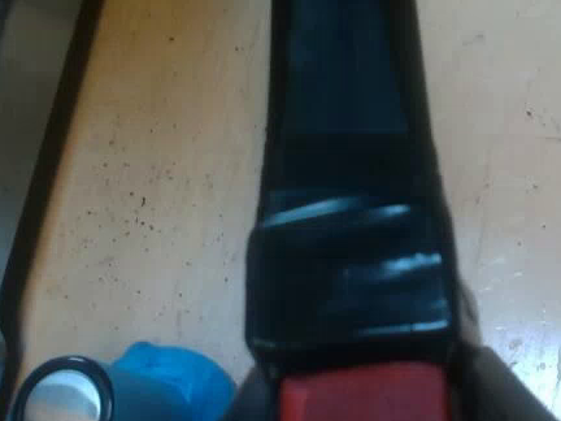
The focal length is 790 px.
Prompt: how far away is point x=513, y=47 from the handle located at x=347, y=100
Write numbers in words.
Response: one hundred sixty-nine millimetres

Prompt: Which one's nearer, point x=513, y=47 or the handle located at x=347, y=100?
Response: the handle located at x=347, y=100

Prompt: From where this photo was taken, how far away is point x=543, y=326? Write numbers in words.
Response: two hundred twenty-five millimetres

